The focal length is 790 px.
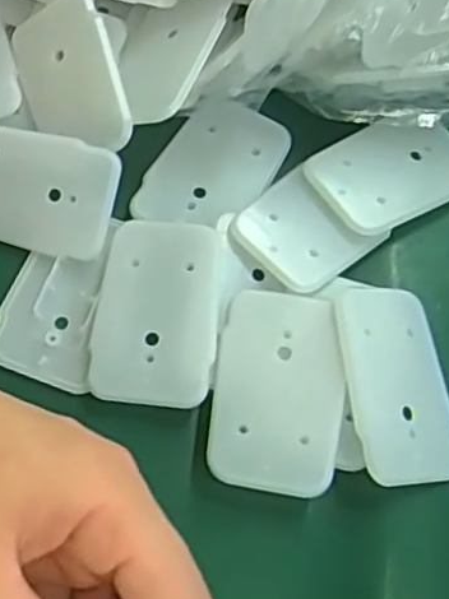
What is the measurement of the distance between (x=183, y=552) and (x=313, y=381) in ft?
0.29

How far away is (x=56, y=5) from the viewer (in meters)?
0.30

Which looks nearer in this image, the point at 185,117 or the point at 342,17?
the point at 342,17

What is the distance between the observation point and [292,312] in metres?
0.29

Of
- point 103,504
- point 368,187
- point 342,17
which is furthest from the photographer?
point 368,187

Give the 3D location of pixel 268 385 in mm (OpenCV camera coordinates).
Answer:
(15, 30, 281)

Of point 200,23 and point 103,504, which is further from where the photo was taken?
point 200,23

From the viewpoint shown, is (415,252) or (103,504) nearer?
(103,504)

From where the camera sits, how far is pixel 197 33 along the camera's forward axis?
304mm

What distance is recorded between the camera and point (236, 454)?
272 millimetres

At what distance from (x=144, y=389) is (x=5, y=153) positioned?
0.353 ft

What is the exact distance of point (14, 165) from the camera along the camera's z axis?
0.30 m

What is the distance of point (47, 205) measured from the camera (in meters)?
0.30

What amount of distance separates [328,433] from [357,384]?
2.0cm

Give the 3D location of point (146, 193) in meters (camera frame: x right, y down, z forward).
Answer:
(-0.031, -0.042, 0.310)

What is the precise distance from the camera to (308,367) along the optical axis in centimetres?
28.2

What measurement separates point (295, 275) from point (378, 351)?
0.04 metres

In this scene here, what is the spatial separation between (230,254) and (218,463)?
0.08m

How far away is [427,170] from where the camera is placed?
317mm

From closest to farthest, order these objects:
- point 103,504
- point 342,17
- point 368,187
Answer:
point 103,504 < point 342,17 < point 368,187

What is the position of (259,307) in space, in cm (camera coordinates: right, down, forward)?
(1.3, 0.3, 29.1)

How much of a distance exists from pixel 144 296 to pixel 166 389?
0.04 metres

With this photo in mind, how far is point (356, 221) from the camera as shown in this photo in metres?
0.30
